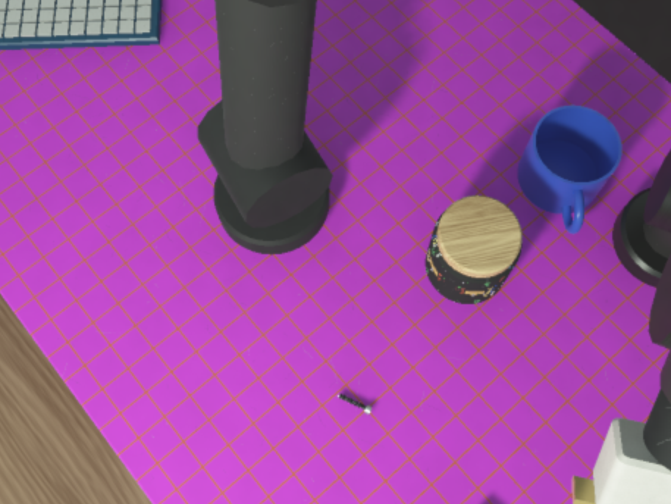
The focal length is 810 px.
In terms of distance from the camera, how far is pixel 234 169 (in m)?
0.73

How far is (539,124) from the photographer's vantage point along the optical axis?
0.82 meters

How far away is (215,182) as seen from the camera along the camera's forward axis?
851mm

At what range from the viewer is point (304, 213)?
2.739 ft

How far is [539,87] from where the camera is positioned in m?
0.92

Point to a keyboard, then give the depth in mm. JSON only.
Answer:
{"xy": [34, 2], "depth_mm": 943}

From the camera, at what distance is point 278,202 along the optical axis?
74.7 cm

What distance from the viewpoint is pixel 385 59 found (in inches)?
36.79

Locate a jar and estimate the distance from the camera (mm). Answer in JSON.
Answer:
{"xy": [473, 249], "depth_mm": 752}
